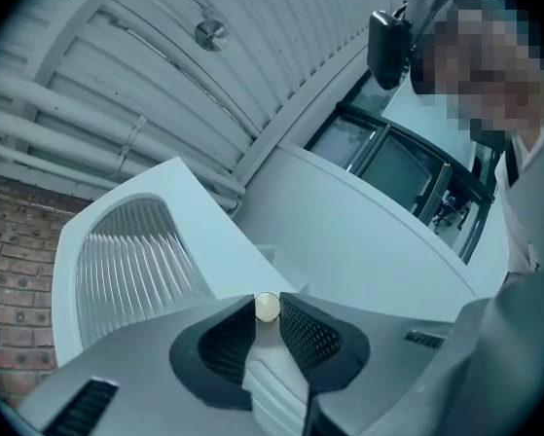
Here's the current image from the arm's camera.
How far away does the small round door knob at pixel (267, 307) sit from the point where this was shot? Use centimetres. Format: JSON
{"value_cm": 9.9}

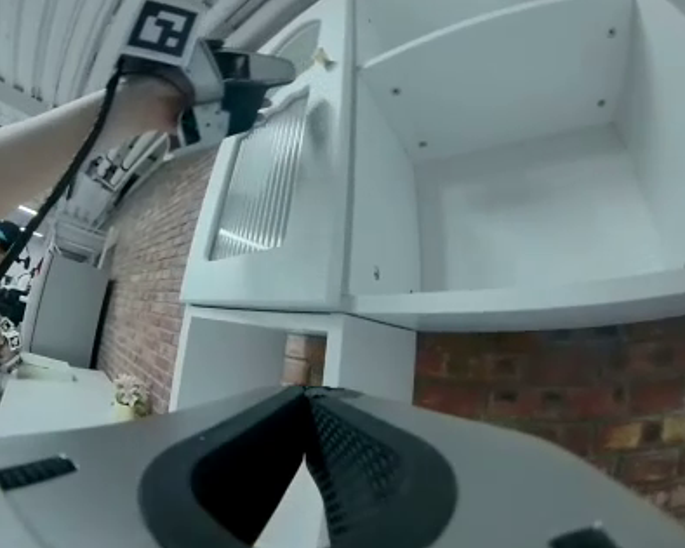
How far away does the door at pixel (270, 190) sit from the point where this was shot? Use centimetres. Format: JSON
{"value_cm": 32.3}

